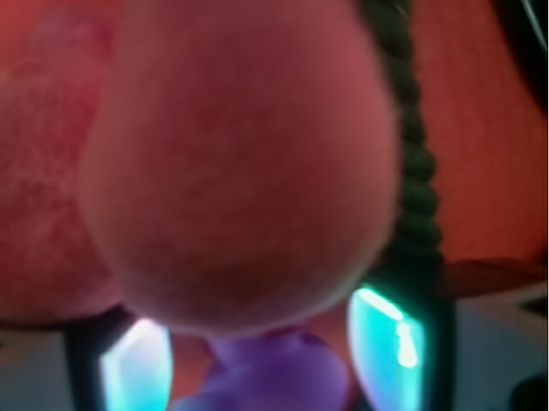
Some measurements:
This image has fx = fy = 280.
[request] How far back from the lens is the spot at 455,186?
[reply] 3.0 inches
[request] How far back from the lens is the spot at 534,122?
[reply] 3.0 inches
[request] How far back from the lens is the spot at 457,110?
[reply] 2.8 inches
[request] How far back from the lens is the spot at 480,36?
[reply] 2.6 inches
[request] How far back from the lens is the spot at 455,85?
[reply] 2.7 inches
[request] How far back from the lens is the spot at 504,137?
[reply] 2.9 inches
